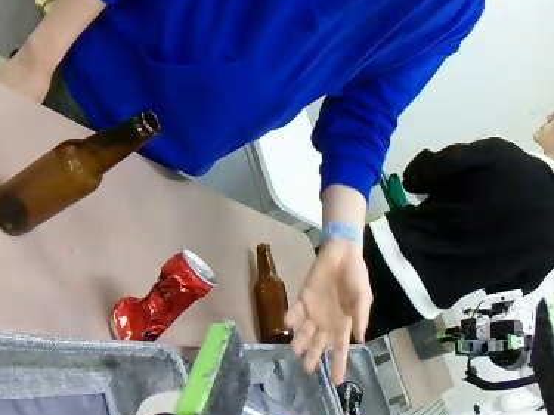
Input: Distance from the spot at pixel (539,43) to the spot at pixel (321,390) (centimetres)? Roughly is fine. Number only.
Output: 293
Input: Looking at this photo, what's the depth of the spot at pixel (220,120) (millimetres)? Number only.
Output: 749
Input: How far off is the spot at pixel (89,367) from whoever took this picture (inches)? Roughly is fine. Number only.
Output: 19
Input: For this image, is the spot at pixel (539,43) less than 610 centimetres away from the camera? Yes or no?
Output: Yes
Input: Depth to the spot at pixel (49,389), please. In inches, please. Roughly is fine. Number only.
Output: 17
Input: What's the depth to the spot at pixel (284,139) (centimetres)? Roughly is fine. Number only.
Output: 155
